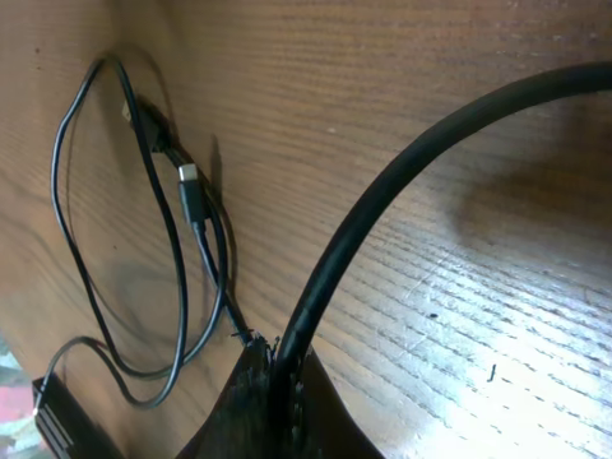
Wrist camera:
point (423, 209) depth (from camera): 13.8 cm.
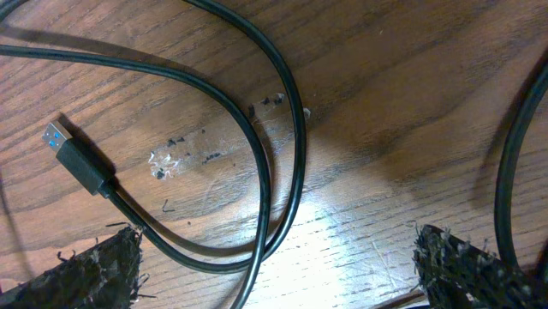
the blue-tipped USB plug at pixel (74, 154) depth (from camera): 13.6 cm.
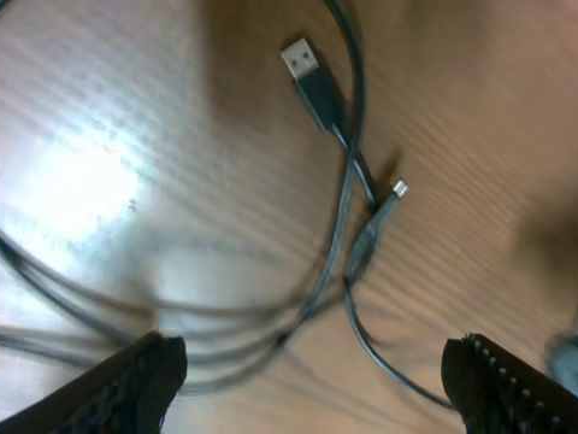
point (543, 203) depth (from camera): 23.0 cm.
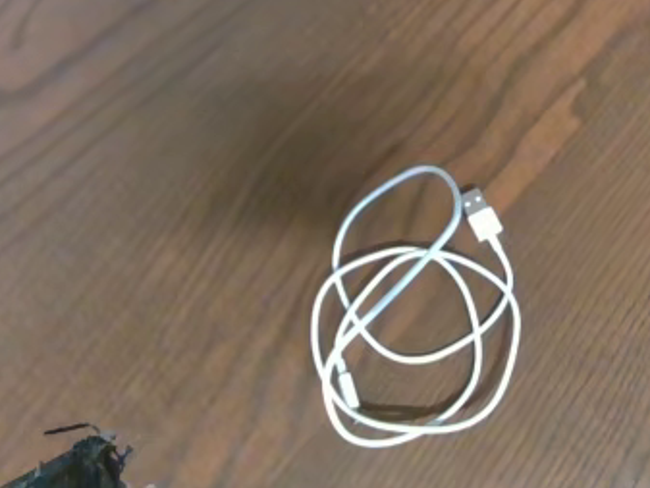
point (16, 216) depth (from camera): 37.3 cm.
